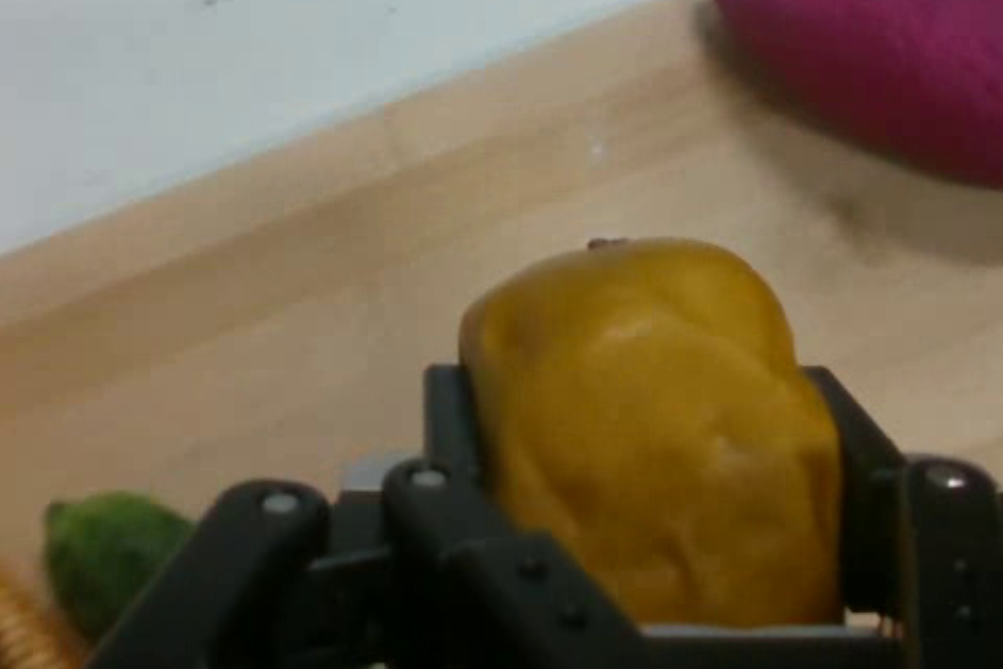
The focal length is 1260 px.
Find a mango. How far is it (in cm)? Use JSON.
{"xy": [652, 423], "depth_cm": 14.8}
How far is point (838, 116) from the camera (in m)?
0.323
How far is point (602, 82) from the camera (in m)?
0.352
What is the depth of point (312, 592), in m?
0.127
